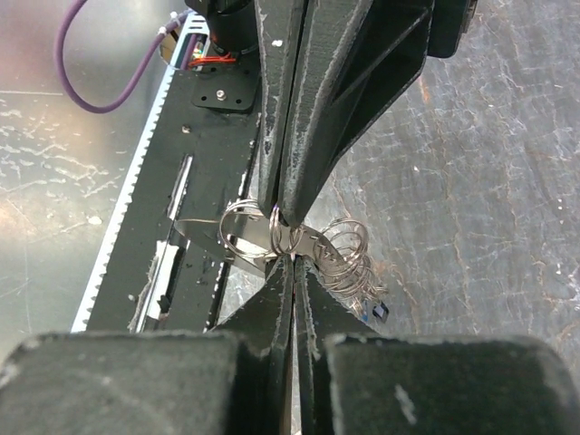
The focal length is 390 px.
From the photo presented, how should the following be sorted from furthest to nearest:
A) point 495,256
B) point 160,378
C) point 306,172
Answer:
point 495,256 > point 306,172 > point 160,378

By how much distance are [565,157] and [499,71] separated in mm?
114

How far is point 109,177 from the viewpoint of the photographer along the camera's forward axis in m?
0.42

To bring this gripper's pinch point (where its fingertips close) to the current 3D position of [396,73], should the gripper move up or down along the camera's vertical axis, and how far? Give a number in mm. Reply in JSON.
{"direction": "up", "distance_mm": 69}

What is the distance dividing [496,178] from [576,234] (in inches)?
3.24

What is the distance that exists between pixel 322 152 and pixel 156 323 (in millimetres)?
294

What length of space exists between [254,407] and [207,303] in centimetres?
32.2

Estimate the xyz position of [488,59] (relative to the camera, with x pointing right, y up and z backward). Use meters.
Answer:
(0.214, 0.170, -0.414)

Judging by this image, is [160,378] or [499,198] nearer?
[160,378]

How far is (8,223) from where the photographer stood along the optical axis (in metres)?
0.41

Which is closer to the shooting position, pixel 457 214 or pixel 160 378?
pixel 160 378

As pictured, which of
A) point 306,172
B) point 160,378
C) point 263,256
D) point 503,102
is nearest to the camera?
point 160,378

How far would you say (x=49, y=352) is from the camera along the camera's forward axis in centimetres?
3.4

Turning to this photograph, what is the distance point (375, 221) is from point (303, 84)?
274 mm

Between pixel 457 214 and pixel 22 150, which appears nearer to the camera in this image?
pixel 457 214

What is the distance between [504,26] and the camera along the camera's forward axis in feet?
1.40

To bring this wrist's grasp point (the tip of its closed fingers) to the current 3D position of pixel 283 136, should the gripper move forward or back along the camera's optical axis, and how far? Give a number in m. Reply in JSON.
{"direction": "back", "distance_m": 0.037}

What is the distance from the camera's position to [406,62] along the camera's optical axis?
0.456ft

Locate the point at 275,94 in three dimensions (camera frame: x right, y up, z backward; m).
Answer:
(-0.004, 0.034, -0.109)

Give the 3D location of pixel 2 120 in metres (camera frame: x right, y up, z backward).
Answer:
(-0.340, 0.114, -0.467)

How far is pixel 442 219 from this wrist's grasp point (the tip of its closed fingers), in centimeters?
25.1

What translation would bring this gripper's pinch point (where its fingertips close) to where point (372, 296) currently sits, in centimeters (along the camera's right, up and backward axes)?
(7.1, -5.2, -19.0)

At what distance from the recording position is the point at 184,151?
1.368 feet

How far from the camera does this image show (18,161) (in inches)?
17.38

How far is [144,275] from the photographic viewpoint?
0.37 m

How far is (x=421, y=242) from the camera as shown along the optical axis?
0.35 metres

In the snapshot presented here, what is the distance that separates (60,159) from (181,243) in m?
0.18
